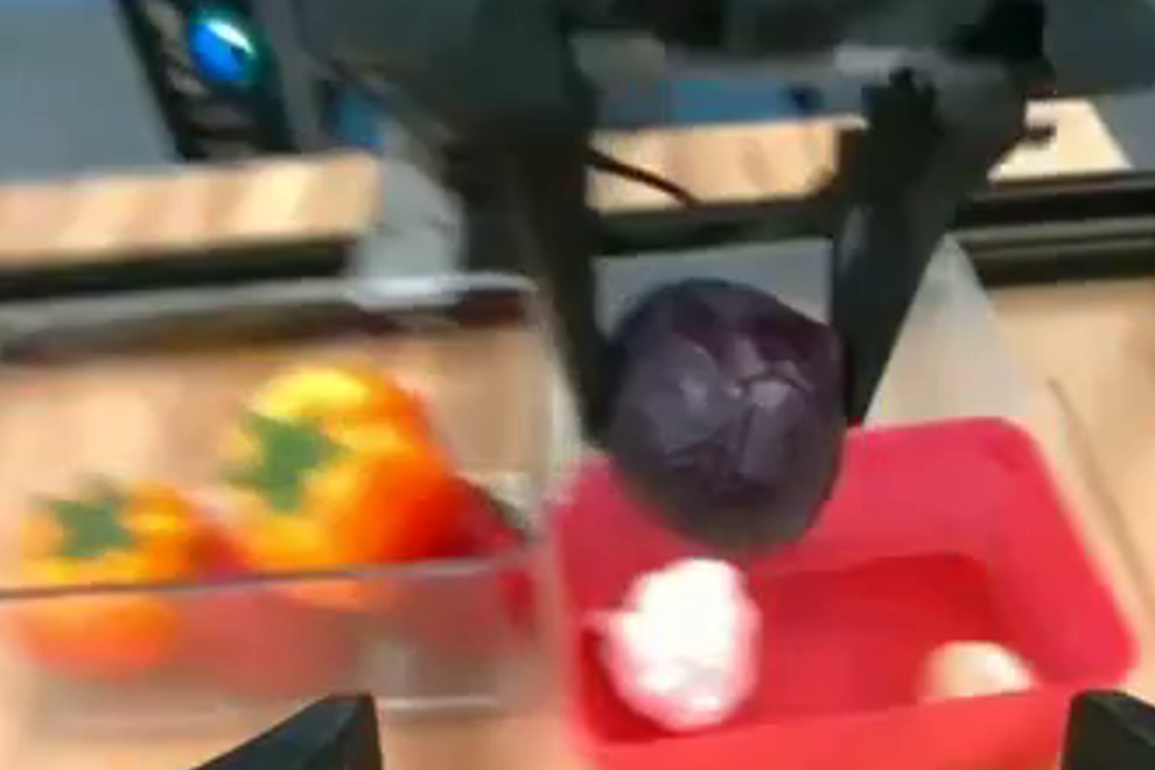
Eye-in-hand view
- So to get the ball to the red tray near (x=838, y=656), are we moving it closer to the camera or farther from the camera?
= farther
- Is the ball too wide for the jaws at an opening of 3.4cm? True or false?
= True
- When the ball is moved to the red tray near (x=838, y=656), is the motion up or down in the image?
= down
- Which way must the red tray near (x=838, y=656) move to be centred horizontally in the photo, right or left?
= left
